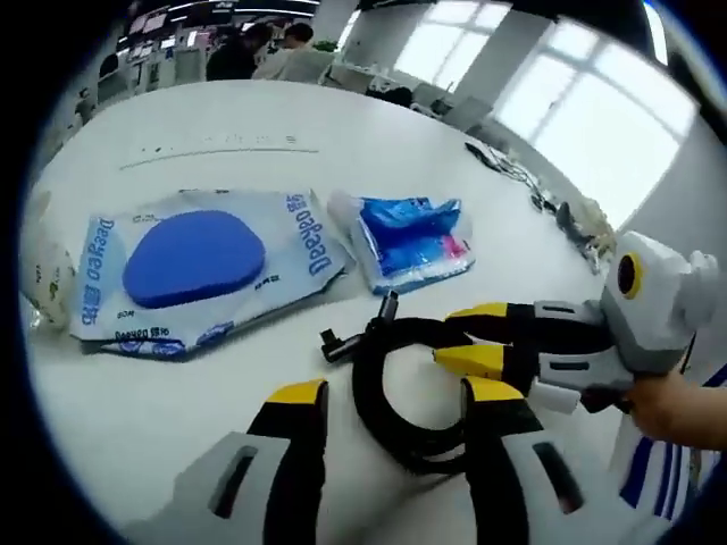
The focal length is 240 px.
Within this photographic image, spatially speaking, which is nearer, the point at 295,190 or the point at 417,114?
the point at 295,190

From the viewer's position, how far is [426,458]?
0.11 m

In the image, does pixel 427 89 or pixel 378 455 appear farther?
pixel 427 89

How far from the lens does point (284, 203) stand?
6.99 inches

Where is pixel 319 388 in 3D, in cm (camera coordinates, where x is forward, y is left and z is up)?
(9.5, 3.0, -4.7)

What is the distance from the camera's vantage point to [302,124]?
0.33 metres

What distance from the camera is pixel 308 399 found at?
0.284 ft

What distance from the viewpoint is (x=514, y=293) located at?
262 millimetres

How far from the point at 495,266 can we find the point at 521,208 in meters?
0.37

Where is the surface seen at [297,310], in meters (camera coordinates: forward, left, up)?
(0.145, 0.057, -0.019)

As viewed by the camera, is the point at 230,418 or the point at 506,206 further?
the point at 506,206

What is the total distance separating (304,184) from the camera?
22.6cm

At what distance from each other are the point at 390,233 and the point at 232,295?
0.419 feet

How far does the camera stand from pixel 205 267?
120 mm

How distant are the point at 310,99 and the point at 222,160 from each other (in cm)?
40.0

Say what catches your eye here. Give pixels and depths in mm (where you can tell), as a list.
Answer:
- blue plastic pouch (415, 240): 218 mm
- crumpled white bag (46, 278)
- white table (227, 125): 248 mm
- coiled black cable (392, 392)

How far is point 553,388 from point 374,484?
110 mm

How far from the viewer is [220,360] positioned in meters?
0.10
